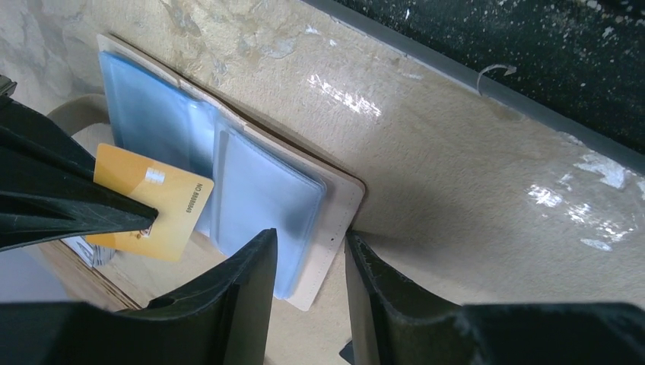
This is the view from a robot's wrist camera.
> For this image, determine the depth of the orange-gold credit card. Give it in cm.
16.9 centimetres.
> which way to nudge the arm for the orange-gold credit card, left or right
Left.
